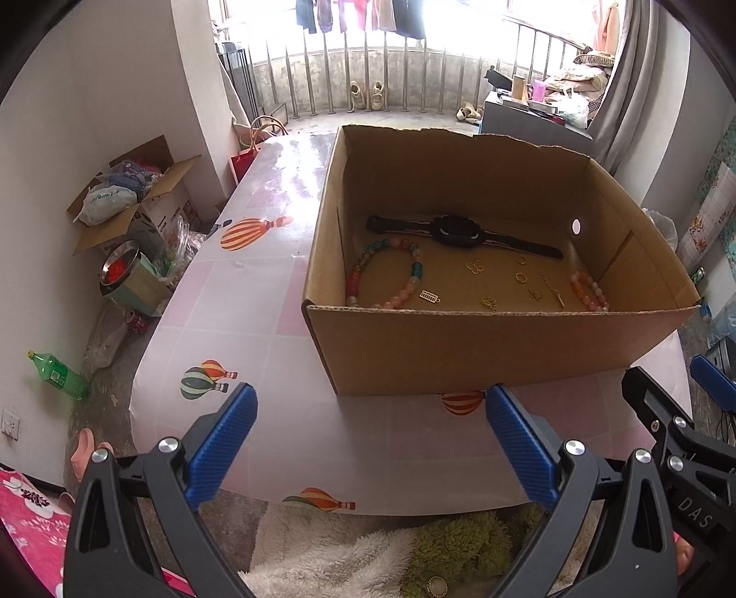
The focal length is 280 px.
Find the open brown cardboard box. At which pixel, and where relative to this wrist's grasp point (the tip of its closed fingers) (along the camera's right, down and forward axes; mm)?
[460,340], offset (44, -21, -3)

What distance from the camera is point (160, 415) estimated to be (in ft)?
0.617

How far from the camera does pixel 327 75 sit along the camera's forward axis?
1582 millimetres

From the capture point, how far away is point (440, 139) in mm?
234

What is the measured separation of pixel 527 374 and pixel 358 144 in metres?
0.250

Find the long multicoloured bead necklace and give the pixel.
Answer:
(364,271)

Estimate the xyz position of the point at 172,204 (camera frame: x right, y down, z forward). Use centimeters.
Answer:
(-76.0, -41.2, 85.8)

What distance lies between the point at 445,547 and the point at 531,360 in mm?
141

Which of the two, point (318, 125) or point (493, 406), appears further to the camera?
point (318, 125)

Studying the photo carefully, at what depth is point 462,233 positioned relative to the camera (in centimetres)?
28.4

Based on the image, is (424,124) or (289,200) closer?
(289,200)

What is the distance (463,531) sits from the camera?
0.146 metres

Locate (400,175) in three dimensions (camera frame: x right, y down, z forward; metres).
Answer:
(0.035, -0.141, 0.273)

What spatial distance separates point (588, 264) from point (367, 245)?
10.69 inches

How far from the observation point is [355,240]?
29.4 cm

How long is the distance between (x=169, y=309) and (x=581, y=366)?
40.0cm

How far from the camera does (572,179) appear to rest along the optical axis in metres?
0.251

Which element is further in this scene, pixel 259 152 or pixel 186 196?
pixel 186 196

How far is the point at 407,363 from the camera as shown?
0.150m
